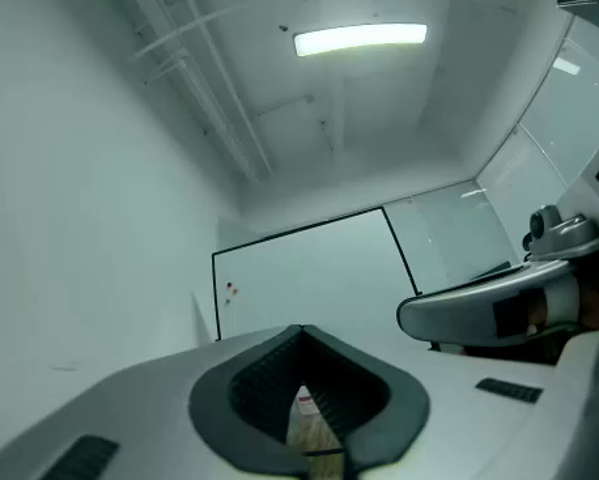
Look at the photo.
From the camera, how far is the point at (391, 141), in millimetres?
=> 2787 mm.
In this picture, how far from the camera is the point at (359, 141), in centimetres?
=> 288.7 cm.
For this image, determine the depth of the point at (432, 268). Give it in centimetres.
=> 219.2 cm.
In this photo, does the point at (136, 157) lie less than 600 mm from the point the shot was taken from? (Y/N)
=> N.
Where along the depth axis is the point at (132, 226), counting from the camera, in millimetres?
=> 946 mm.
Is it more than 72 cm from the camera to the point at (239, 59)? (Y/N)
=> Y.
